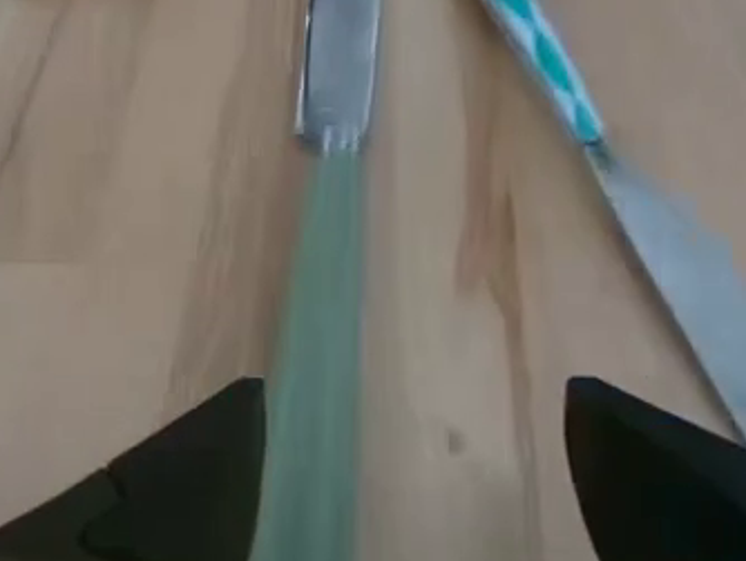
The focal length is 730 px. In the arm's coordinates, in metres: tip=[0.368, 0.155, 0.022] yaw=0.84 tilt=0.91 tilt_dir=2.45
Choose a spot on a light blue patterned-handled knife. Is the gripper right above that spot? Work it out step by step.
Light blue patterned-handled knife: at (684, 255)
Where the gripper would land: (406, 464)
Error right in the image ≈ 0.062 m
Error up in the image ≈ 0.043 m
Image right, in the arm's axes = (cos(yaw), sin(yaw)) = (cos(0.84), sin(0.84)) = (0.667, 0.745)
Image up, in the arm's axes = (-sin(yaw), cos(yaw)) = (-0.745, 0.667)
Move = error right · image right + error up · image up = 0.062 · (0.667, 0.745) + 0.043 · (-0.745, 0.667) = (0.009, 0.075) m
New position = tip + move = (0.368, 0.155) + (0.009, 0.075) = (0.377, 0.230) m
Distance to move = √(0.009² + 0.075²) = 0.076 m
Lined up (within 0.02 m)? 0.076 ≥ 0.02, so no
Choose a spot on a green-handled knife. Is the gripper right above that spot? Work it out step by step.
Green-handled knife: at (302, 555)
Where the gripper would land: (406, 464)
Error right in the image ≈ -0.018 m
Error up in the image ≈ -0.017 m
Image right, in the arm's axes = (cos(yaw), sin(yaw)) = (cos(0.84), sin(0.84)) = (0.667, 0.745)
Image up, in the arm's axes = (-sin(yaw), cos(yaw)) = (-0.745, 0.667)
Move = error right · image right + error up · image up = -0.018 · (0.667, 0.745) + (-0.017) · (-0.745, 0.667) = (0.001, -0.025) m
New position = tip + move = (0.368, 0.155) + (0.001, -0.025) = (0.369, 0.130) m
Distance to move = √(0.001² + (-0.025)²) = 0.025 m
Lined up (within 0.02 m)? 0.025 ≥ 0.02, so no
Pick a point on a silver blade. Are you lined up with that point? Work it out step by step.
Silver blade: at (342, 21)
Where the gripper would land: (406, 464)
Error right in the image ≈ -0.011 m
Error up in the image ≈ 0.116 m
Image right, in the arm's axes = (cos(yaw), sin(yaw)) = (cos(0.84), sin(0.84)) = (0.667, 0.745)
Image up, in the arm's axes = (-sin(yaw), cos(yaw)) = (-0.745, 0.667)
Move = error right · image right + error up · image up = -0.011 · (0.667, 0.745) + 0.116 · (-0.745, 0.667) = (-0.094, 0.069) m
New position = tip + move = (0.368, 0.155) + (-0.094, 0.069) = (0.274, 0.224) m
Distance to move = √((-0.094)² + 0.069²) = 0.117 m
Lined up (within 0.02 m)? 0.117 ≥ 0.02, so no
